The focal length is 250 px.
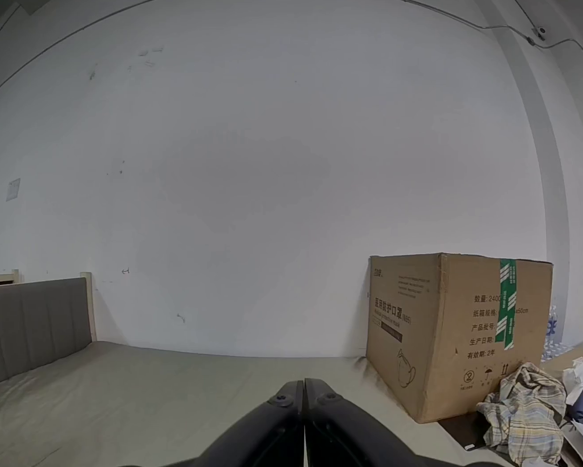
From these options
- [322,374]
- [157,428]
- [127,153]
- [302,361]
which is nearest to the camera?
[157,428]

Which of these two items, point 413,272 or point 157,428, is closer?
point 157,428

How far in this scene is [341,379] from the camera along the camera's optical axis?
846 millimetres

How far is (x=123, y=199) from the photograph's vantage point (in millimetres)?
1188

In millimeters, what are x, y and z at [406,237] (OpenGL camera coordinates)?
(566, -10, -1166)

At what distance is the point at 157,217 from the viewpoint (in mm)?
1177

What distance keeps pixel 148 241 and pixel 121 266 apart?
216 millimetres

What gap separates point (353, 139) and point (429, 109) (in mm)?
546

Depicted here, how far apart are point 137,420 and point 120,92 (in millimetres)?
1780

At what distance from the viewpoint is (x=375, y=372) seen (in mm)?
900

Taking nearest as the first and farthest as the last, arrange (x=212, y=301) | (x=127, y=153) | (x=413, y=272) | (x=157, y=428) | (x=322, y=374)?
(x=157, y=428), (x=413, y=272), (x=322, y=374), (x=212, y=301), (x=127, y=153)

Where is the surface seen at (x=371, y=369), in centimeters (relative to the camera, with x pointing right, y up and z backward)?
(33.9, -57.3, -92.8)

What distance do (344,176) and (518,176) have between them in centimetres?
124.1

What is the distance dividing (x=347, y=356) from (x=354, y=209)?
0.711 m

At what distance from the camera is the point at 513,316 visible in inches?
21.14

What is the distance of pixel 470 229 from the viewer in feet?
3.840

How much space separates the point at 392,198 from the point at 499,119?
1121mm

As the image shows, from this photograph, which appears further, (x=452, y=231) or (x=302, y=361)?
(x=452, y=231)

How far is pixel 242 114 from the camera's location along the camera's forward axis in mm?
1233

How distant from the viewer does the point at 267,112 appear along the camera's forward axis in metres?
1.233

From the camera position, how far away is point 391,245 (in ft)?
3.814

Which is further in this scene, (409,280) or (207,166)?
(207,166)

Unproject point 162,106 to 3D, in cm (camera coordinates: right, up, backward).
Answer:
(-74.3, 75.1, -124.5)
